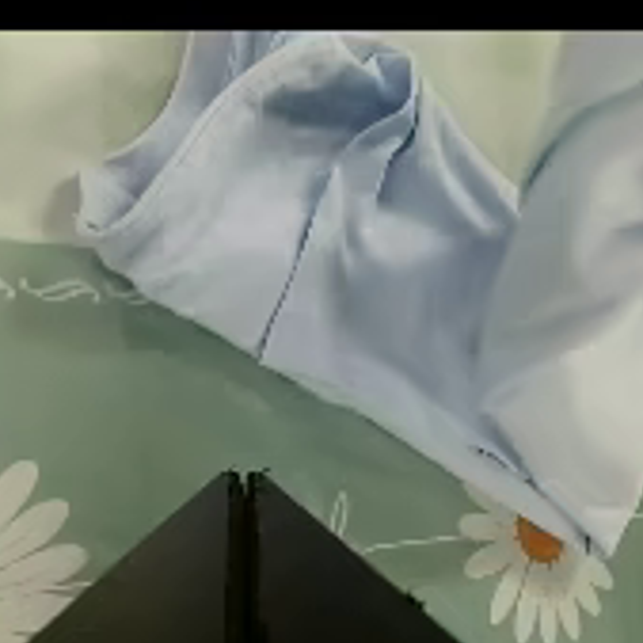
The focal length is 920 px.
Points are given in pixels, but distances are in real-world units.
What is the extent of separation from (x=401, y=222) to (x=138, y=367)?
15.1 cm

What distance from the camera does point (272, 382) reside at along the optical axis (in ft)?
1.329

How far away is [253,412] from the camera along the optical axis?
0.396 m

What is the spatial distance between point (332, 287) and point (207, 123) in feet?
0.299

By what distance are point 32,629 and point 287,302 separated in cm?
17.2

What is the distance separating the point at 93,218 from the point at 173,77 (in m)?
0.078

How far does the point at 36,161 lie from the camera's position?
0.357 m

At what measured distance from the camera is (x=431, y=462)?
1.482ft

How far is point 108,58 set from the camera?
38.4 cm

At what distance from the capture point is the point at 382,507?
1.405 ft

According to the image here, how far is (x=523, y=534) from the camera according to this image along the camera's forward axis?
48.0 cm

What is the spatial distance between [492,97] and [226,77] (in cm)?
17.5

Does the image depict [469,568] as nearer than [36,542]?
No

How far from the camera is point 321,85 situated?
16.89 inches

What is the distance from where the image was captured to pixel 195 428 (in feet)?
1.242

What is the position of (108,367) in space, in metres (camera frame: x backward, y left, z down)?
(-0.360, 0.085, 0.018)

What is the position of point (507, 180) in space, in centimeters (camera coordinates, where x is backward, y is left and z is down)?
(-51.8, -10.3, -7.8)

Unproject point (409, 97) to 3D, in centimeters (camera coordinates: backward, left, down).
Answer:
(-44.8, -4.2, -10.8)

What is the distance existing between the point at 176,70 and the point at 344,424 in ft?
0.577

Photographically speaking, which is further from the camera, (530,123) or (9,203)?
(530,123)

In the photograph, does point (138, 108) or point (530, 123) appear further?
point (530, 123)
